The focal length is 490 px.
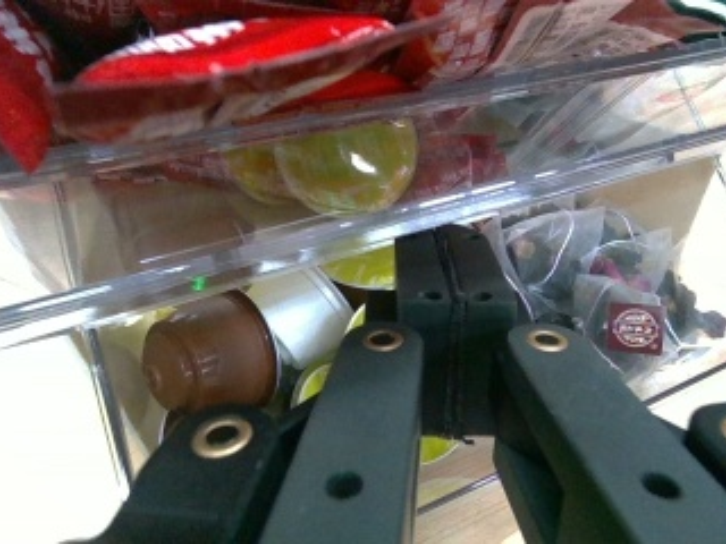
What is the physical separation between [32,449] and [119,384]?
11.9 cm

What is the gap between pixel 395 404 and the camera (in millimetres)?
64

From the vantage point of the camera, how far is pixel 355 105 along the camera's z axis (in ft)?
0.23

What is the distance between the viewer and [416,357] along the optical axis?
0.242ft

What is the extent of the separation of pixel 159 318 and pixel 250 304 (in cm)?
3.2

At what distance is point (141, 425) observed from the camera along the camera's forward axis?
0.548ft

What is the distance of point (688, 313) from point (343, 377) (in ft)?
0.71

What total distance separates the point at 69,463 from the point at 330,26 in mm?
260

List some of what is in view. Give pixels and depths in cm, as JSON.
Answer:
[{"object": "brown coffee capsule", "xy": [209, 354], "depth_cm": 17.6}]

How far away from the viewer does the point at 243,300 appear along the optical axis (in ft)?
0.61

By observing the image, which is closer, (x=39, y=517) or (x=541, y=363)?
(x=541, y=363)

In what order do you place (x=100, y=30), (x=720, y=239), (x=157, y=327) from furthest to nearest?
(x=720, y=239) > (x=157, y=327) > (x=100, y=30)

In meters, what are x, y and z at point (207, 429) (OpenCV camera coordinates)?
(-0.019, 0.020, 0.062)

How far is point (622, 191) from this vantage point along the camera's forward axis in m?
0.24

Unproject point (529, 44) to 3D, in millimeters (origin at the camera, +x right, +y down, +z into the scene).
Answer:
(20, -28, 58)

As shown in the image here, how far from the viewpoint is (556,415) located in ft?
0.19

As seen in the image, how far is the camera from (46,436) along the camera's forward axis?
0.25m

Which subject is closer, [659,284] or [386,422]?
[386,422]
